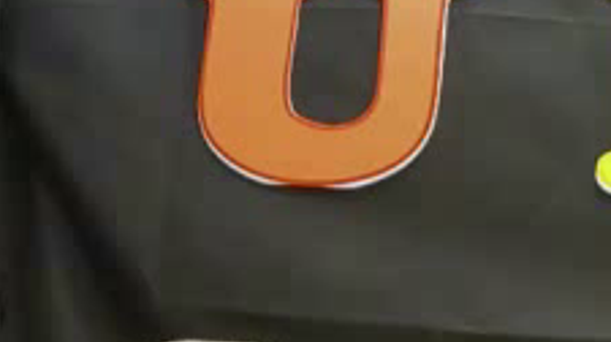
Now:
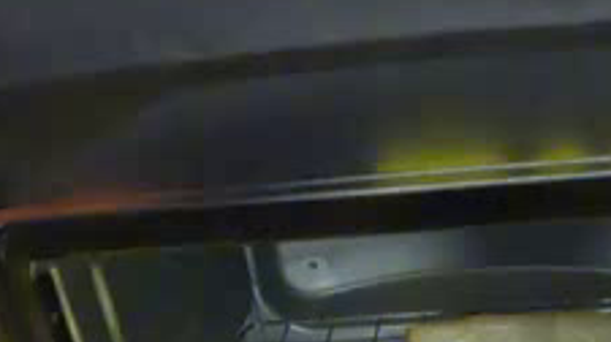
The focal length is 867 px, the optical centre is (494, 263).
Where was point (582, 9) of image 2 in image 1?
out of view
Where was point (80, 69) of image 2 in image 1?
[374, 315]
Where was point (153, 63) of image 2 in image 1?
[435, 323]
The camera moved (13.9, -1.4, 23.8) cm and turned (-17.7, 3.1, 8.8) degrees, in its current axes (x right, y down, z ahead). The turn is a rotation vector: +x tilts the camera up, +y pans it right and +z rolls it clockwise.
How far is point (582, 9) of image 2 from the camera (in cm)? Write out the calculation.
Match in image 1: out of view, so can't triangulate
Depth ~ 58.8 cm
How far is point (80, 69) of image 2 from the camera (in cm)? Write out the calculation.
Match in image 1: (374, 315)
Lens distortion: too large to triangulate
Depth ~ 58.9 cm
